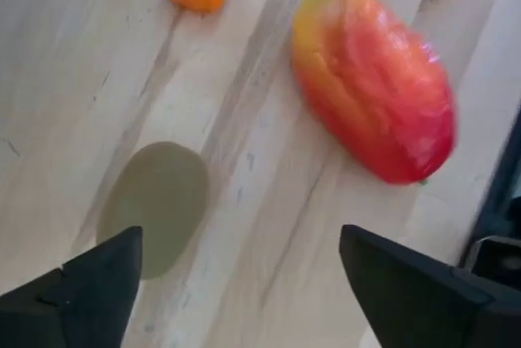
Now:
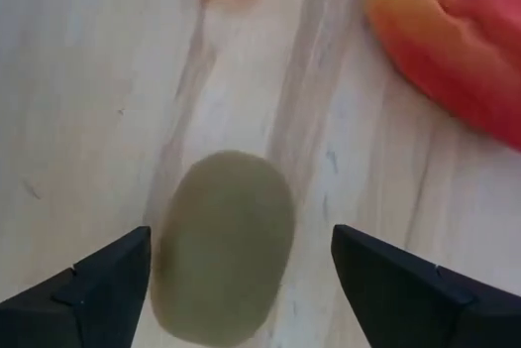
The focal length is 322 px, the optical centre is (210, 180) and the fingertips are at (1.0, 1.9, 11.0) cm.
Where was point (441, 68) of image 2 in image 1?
[327, 107]
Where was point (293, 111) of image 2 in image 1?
[228, 120]
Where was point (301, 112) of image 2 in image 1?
[234, 121]
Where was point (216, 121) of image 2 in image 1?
[168, 118]
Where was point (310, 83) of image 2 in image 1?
[245, 100]
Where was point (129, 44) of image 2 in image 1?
[110, 46]
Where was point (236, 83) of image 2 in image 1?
[188, 92]
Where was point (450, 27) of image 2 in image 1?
[330, 80]
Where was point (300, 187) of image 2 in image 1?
[223, 179]
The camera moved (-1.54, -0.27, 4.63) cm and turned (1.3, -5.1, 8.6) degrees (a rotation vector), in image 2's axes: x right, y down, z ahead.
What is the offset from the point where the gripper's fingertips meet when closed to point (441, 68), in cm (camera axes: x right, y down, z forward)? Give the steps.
Same point in image 1: (327, 107)
Lens distortion: small
Corrected for the turn = (327, 107) rotated by (-1.3, 5.1, -8.6) degrees = (347, 93)
Parallax in x = 347 − 441 = -94 px
Pixels from centre = 347 − 210 = 137 px
Depth = (focal length × move right − pixels from centre × move ahead) / parallax = (322 × (-1.54) − 137 × 4.63) / (-94) = (-495.88 − 634.31) / (-94) = -1130.19 / (-94) = 12.0 cm
Right of the camera = (x − centre x) × depth / focal length = (441 − 210) × 12.0 / 322 = 8.6 cm
Down from the camera = (y − centre y) × depth / focal length = (68 − 180) × 12.0 / 322 = -4.2 cm
From the fingertips = (right, down, depth) − fingertips = (8.6, -4.2, 12.0) − (1.0, 1.9, 11.0) = (7.6, -6.1, 1.0) cm
Is that point where the fingertips would close? no
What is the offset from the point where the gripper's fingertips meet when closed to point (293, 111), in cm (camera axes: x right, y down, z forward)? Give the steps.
Same point in image 1: (228, 120)
Lens distortion: small
Corrected for the turn = (228, 120) rotated by (-1.3, 5.1, -8.6) degrees = (248, 123)
Parallax in x = 248 − 293 = -45 px
Pixels from centre = 248 − 210 = 38 px
Depth = (focal length × move right − pixels from centre × move ahead) / parallax = (322 × (-1.54) − 38 × 4.63) / (-45) = (-495.88 − 175.94) / (-45) = -671.82 / (-45) = 14.9 cm
Right of the camera = (x − centre x) × depth / focal length = (293 − 210) × 14.9 / 322 = 3.8 cm
Down from the camera = (y − centre y) × depth / focal length = (111 − 180) × 14.9 / 322 = -3.2 cm
From the fingertips = (right, down, depth) − fingertips = (3.8, -3.2, 14.9) − (1.0, 1.9, 11.0) = (2.8, -5.1, 3.9) cm
Is that point where the fingertips would close? no
